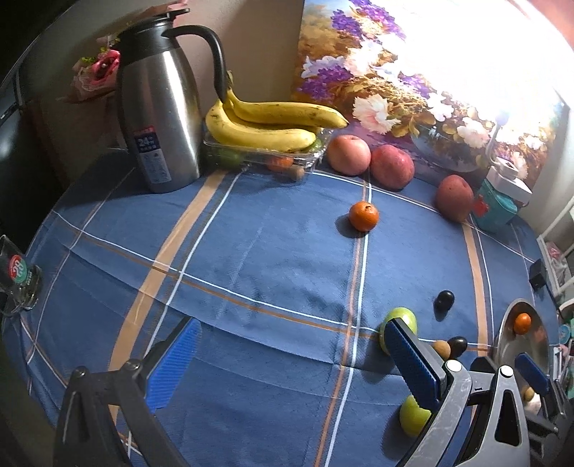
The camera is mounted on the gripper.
The camera is separated from the point at (x=177, y=225) by 0.264 meters.
Seen from the camera, the point at (x=269, y=65) lies at a depth of 0.286 meters.
From the lens, the point at (x=231, y=416) is about 0.156 meters away.
The point at (x=418, y=162) lies at roughly 0.346 meters from the camera.
The distance separating the point at (x=226, y=135) and the point at (x=237, y=332) is roughly 0.259 meters.
Looking through the camera, the point at (x=226, y=135) is about 0.275 meters away.
distance from the point at (x=231, y=416) to the point at (x=418, y=162) is roughly 0.480 meters
In terms of distance to the camera, between the point at (x=174, y=170) and the point at (x=237, y=332) the larger belongs to the point at (x=174, y=170).
